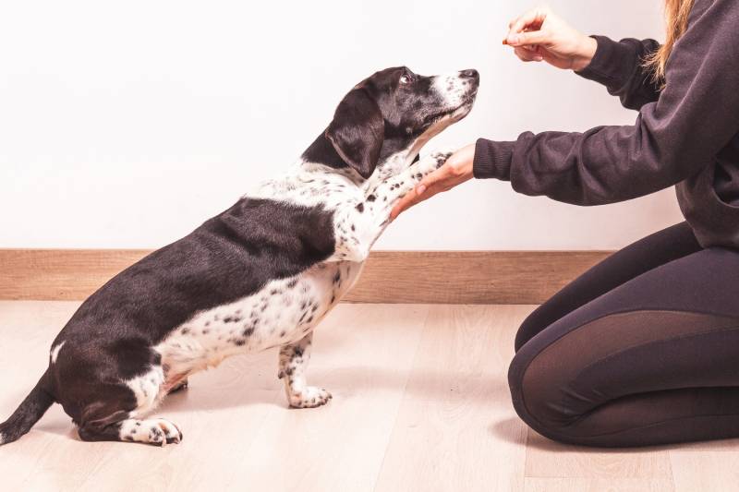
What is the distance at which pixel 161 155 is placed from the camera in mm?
3924

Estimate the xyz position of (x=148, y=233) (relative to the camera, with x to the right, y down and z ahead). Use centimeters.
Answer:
(-95, -6, 401)

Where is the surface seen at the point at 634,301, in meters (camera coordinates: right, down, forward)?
(0.65, 0.14, 2.29)

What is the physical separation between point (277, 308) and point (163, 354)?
0.35 meters

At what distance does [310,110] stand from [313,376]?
1.17 meters

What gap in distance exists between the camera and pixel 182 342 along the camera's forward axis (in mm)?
2664

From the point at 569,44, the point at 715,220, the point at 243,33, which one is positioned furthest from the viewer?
the point at 243,33

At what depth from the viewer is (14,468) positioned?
2.48 metres

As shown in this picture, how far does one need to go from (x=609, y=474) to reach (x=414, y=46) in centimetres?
197

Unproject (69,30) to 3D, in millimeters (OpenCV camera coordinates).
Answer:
(-1237, -892, 3875)

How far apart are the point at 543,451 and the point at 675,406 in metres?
0.34

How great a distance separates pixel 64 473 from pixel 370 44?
6.59 ft

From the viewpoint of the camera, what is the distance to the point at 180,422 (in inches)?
108

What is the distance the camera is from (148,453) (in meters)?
2.52

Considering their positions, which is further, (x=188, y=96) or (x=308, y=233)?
(x=188, y=96)

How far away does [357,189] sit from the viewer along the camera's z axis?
2.68 meters

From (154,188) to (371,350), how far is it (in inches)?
49.8

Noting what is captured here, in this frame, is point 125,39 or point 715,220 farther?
point 125,39

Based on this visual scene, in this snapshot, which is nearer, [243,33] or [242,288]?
[242,288]

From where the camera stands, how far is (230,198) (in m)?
3.90

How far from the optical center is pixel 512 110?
11.9ft

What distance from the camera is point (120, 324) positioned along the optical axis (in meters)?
2.63

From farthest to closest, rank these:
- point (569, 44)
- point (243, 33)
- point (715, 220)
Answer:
point (243, 33) → point (569, 44) → point (715, 220)
